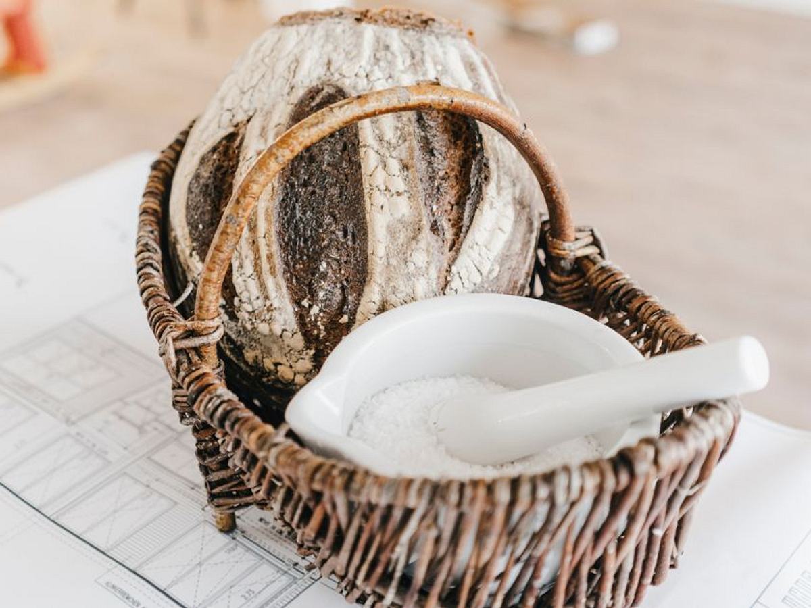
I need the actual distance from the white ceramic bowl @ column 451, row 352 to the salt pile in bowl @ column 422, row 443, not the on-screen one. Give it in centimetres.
5.6 centimetres
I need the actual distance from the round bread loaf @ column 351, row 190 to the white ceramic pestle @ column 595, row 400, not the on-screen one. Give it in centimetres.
15.4 centimetres
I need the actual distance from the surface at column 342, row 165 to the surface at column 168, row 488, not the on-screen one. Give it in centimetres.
17.6 centimetres
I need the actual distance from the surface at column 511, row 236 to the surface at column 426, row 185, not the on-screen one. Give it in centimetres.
4.7 centimetres
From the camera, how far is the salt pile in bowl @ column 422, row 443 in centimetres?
55.7 centimetres
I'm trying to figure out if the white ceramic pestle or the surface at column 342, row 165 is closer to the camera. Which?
the white ceramic pestle
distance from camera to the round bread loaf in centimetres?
60.4 centimetres
